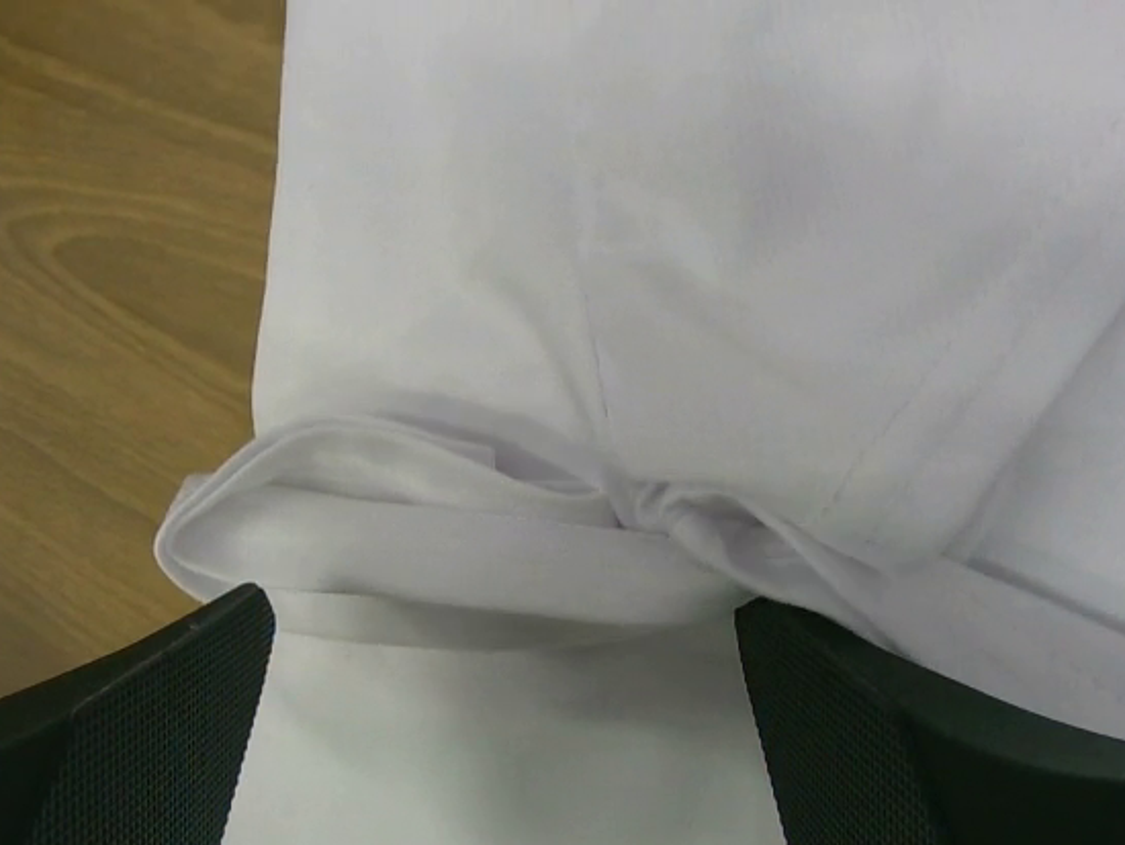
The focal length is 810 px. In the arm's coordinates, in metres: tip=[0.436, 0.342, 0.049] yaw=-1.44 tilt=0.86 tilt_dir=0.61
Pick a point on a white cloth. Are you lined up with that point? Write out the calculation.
White cloth: pixel (673, 312)
Spot straight below the gripper: (520, 591)
Offset right in the picture ≈ 0.026 m
Offset up in the picture ≈ 0.052 m
Picture right, in the arm's axes = (cos(yaw), sin(yaw)) = (cos(-1.44), sin(-1.44)) = (0.130, -0.991)
Picture up, in the arm's axes = (-sin(yaw), cos(yaw)) = (0.991, 0.130)
Move = offset right × picture right + offset up × picture up = 0.026 × (0.130, -0.991) + 0.052 × (0.991, 0.130) = (0.055, -0.019) m
Goal = tip + move = (0.436, 0.342) + (0.055, -0.019) = (0.491, 0.323) m
Distance to move = √(0.055² + (-0.019)²) = 0.058 m
Lined up (within 0.02 m)? 0.058 ≥ 0.02, so no
